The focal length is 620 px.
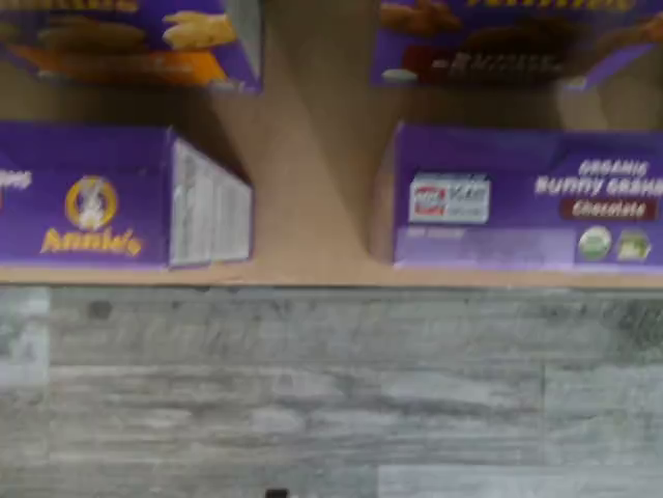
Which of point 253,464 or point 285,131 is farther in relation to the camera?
point 253,464

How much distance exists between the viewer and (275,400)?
1.551ft

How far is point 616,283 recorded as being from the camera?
404mm

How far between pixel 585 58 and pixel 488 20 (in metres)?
0.079

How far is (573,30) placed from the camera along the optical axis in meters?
0.289

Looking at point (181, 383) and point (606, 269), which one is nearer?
point (606, 269)

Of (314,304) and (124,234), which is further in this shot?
(314,304)

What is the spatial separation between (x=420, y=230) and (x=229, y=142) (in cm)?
23.0

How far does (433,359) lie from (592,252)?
11.14 inches

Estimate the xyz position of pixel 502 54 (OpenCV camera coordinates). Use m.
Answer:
(0.084, -0.106, 0.323)

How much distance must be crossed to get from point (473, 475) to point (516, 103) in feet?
0.892

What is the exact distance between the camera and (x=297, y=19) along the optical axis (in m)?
0.396

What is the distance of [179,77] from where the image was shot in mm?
361

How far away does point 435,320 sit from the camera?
473 millimetres

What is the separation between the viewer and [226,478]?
47.3 cm

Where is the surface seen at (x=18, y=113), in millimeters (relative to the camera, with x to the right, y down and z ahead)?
(-205, -93, 401)

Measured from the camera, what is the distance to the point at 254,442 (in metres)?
0.473

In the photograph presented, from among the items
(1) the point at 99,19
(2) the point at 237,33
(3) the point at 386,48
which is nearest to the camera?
(1) the point at 99,19

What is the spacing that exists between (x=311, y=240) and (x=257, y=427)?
0.162 m

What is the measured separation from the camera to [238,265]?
1.320 ft

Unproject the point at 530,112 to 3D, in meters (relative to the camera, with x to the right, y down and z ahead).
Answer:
(0.121, -0.094, 0.398)

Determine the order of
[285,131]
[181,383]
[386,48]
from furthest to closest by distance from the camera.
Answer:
[181,383] → [285,131] → [386,48]

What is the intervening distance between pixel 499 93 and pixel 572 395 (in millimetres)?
232
